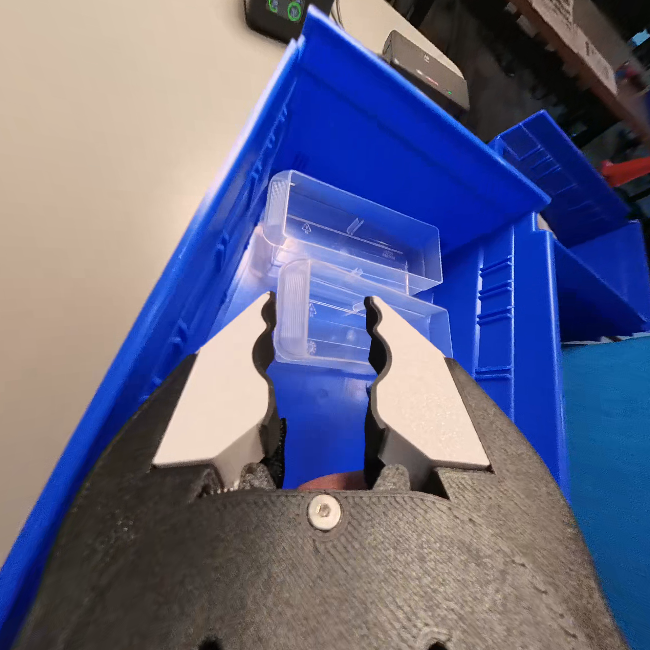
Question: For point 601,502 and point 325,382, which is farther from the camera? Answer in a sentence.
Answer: Of the two, point 601,502 and point 325,382, the farther is point 601,502.

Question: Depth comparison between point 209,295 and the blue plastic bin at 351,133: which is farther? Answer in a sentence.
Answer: Ranking point 209,295 and the blue plastic bin at 351,133 by depth, the farther comes out as the blue plastic bin at 351,133.

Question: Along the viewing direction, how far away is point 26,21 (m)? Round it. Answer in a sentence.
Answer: Measured from the camera, point 26,21 is 0.19 meters away.

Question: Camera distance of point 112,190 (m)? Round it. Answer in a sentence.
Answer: From the viewpoint of this photo, point 112,190 is 0.18 meters away.

